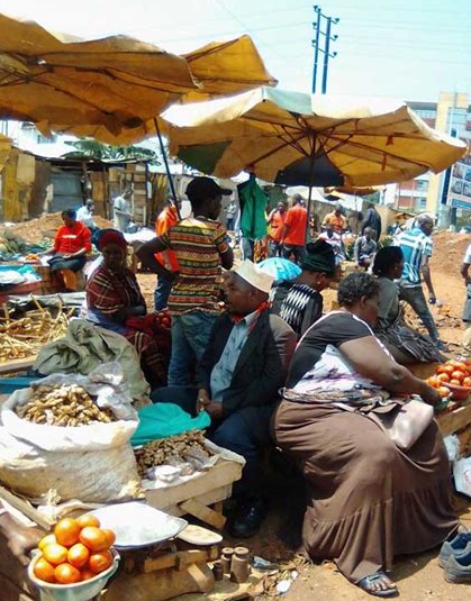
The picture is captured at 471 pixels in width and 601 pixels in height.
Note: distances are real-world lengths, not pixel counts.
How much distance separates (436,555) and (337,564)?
2.17 feet

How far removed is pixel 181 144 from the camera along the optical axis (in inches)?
239

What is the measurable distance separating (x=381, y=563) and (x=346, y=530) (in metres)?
0.24

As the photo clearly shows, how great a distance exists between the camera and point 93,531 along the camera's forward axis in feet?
6.99

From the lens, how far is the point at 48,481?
2.64m

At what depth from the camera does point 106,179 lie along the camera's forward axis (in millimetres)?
23715

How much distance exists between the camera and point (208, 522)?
10.5ft

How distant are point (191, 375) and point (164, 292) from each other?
198 cm

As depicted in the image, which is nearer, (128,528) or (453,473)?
(128,528)

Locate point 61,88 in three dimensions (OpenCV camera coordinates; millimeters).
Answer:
(-1239, -1512, 4215)

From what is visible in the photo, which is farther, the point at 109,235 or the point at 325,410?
the point at 109,235

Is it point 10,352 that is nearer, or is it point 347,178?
point 10,352

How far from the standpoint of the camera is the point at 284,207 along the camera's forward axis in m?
12.9

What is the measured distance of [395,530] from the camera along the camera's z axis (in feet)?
11.0

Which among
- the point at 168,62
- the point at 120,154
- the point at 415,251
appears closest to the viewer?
the point at 168,62

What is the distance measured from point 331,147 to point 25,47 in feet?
12.5

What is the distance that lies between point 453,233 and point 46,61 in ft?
94.0

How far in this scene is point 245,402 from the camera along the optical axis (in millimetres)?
3867

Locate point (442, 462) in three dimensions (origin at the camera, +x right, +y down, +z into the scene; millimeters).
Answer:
(1273, 996, 3610)

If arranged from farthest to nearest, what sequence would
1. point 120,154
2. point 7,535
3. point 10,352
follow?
point 120,154
point 10,352
point 7,535

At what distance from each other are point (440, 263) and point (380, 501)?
67.1 ft

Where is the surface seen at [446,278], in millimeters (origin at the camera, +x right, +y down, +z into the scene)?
(7251, -772, 20090)

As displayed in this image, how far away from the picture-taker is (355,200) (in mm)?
28277
